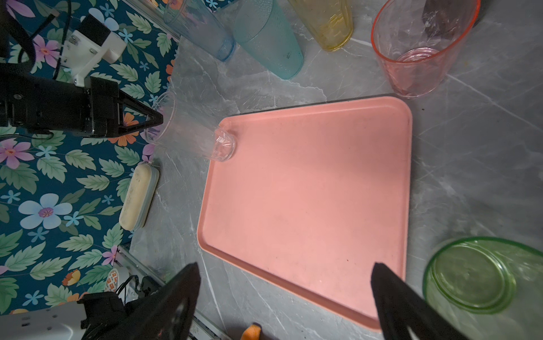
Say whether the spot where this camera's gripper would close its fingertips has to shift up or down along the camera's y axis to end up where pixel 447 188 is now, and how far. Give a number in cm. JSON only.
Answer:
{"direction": "up", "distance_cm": 2.7}

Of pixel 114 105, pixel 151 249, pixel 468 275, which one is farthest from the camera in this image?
pixel 151 249

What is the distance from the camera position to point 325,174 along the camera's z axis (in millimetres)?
293

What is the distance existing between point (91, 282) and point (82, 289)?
0.89 inches

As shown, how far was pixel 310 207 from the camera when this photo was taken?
297 mm

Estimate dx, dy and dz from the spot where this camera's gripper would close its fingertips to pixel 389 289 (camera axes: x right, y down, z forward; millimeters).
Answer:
(45, -2, -15)

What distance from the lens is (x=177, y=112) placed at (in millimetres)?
285

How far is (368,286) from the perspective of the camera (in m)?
0.237

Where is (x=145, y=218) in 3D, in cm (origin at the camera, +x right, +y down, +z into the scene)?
(-40.4, 14.9, 57.1)

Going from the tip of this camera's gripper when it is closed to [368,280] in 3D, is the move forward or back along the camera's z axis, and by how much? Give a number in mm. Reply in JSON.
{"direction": "forward", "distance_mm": 143}

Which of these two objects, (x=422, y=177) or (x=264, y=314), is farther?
(x=264, y=314)

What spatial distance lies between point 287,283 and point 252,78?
385mm

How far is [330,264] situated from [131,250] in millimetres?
639

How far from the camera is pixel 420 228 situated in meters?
0.220

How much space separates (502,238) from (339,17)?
30.6 cm

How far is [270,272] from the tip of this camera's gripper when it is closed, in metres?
0.247

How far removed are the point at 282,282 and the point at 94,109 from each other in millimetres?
340

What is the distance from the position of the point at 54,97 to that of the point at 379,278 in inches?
14.00

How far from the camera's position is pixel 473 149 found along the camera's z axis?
0.684ft

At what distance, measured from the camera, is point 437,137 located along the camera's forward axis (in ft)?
0.747

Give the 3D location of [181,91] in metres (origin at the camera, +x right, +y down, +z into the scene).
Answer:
(-0.310, -0.219, 0.601)

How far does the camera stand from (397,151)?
0.246 m

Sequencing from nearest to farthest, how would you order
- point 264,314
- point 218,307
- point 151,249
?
point 264,314
point 218,307
point 151,249

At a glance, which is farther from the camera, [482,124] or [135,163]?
[135,163]

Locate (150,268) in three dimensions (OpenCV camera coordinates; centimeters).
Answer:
(-35.3, 26.0, 51.8)

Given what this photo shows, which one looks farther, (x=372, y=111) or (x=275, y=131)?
(x=275, y=131)

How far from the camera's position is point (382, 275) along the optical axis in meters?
0.086
